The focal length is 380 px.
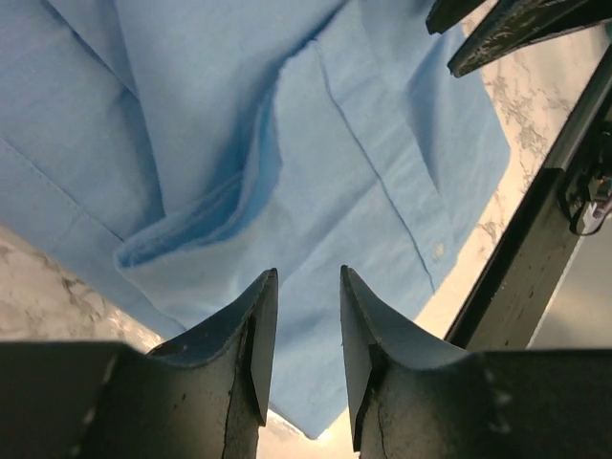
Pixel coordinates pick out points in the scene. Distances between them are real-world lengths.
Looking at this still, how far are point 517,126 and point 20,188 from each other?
1.212 ft

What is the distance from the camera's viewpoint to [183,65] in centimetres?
13.8

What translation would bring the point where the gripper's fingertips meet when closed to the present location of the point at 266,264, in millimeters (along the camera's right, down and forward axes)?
(-21, -2, 35)

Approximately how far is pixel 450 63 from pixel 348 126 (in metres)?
0.055

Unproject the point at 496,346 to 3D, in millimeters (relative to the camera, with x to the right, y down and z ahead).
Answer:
(191, 119, 383)

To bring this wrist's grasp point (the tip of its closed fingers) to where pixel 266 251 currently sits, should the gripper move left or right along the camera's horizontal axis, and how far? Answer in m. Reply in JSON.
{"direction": "left", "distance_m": 0.020}

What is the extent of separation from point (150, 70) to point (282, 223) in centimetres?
8.7

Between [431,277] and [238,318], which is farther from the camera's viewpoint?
[431,277]

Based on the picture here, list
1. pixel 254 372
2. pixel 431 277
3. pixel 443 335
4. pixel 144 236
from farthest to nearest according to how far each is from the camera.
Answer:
pixel 443 335, pixel 431 277, pixel 144 236, pixel 254 372

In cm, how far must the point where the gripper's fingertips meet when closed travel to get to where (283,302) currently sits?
5.1

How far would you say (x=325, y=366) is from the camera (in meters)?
0.227

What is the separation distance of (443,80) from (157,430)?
24.7 centimetres

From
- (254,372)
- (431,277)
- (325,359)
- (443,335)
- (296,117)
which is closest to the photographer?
(254,372)

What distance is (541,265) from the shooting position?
16.37 inches

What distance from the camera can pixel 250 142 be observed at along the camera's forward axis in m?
0.166

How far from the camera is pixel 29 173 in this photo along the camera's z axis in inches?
5.34

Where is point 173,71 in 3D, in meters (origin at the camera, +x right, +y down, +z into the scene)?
(-0.051, -0.059, 0.137)

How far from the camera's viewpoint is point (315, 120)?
181mm

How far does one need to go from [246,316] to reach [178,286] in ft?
0.249

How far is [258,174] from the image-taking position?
16.4 centimetres

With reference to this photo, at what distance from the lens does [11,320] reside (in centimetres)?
14.1

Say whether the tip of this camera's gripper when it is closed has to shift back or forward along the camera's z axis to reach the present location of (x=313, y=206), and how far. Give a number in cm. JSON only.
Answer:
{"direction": "forward", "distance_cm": 4.4}

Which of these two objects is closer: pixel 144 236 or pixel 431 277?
pixel 144 236

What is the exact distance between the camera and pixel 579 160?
0.423m

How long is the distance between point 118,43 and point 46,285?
9.7 centimetres

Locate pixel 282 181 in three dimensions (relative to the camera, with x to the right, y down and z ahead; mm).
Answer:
(-14, -24, 180)
